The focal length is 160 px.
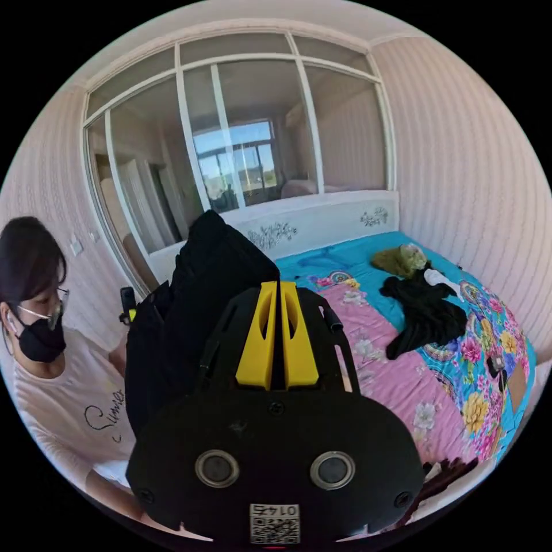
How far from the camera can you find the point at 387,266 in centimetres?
103.3

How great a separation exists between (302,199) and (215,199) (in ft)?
2.255

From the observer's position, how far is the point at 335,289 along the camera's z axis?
38.91 inches

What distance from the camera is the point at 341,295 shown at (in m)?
0.931

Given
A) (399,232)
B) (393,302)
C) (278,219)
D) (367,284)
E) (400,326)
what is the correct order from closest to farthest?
1. (400,326)
2. (393,302)
3. (367,284)
4. (278,219)
5. (399,232)

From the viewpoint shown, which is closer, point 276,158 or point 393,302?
point 393,302

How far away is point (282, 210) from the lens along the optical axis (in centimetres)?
119.0

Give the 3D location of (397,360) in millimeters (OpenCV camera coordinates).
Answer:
(526, 351, 538)

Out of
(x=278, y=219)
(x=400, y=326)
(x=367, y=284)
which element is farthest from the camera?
(x=278, y=219)

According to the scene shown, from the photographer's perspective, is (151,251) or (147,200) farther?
(151,251)

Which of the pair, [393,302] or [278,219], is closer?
[393,302]

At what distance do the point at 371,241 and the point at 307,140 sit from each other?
1.092 m

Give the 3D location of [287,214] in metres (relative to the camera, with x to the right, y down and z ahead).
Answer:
(0.078, -0.524, 1.206)

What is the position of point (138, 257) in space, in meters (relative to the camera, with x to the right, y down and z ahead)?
(-1.388, -0.228, 1.246)

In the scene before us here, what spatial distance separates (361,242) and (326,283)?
68.2 cm

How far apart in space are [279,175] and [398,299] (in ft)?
4.078

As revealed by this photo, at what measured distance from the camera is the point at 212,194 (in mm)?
1078

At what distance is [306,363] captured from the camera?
6.3 cm

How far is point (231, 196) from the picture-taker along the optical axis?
3.695 ft

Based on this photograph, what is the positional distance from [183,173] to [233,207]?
1.721 ft

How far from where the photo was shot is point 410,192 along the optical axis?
3.843ft

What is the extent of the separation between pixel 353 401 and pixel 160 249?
1.639m

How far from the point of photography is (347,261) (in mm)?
1224
